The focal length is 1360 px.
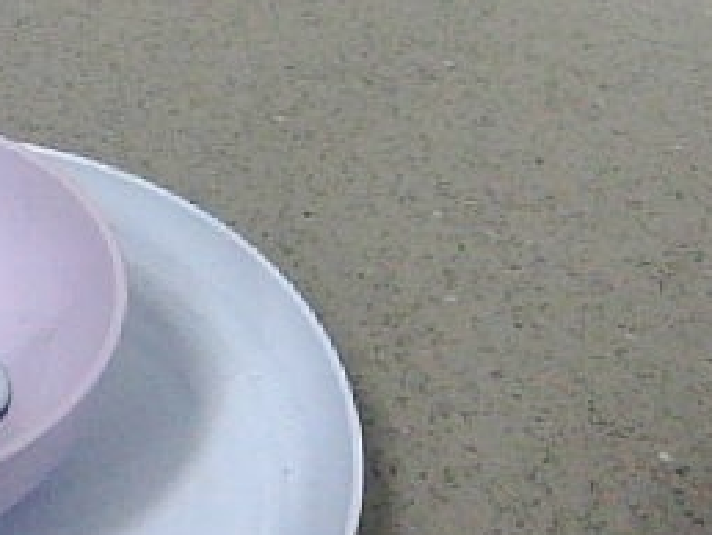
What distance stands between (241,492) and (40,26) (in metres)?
0.24

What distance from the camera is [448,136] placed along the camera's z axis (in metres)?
0.50

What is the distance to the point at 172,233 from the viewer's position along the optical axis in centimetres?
39.9

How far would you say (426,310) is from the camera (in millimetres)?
428

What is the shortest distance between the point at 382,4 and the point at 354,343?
0.20 meters

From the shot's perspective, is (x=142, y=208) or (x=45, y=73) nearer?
(x=142, y=208)

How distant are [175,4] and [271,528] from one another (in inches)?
10.50

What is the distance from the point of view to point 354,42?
0.54 m

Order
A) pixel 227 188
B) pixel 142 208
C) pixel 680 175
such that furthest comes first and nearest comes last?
pixel 680 175 > pixel 227 188 > pixel 142 208

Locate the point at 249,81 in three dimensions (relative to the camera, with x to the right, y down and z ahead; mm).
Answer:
(-39, -68, 508)

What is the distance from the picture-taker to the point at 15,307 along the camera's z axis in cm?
36.2

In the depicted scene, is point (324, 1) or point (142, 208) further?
point (324, 1)

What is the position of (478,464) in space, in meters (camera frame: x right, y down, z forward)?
(0.034, 0.055, 0.383)

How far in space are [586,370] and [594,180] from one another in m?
0.10

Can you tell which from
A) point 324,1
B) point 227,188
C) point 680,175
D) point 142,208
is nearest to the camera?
point 142,208

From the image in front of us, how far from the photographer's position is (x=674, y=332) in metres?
0.44

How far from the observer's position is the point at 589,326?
437 millimetres

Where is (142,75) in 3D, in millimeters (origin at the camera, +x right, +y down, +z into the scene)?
(-78, -70, 499)

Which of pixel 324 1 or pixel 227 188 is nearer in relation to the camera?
pixel 227 188

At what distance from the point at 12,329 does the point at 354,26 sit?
238 millimetres

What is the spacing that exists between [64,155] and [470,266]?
0.442 feet

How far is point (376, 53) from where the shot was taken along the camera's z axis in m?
0.54

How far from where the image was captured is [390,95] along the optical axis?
518mm
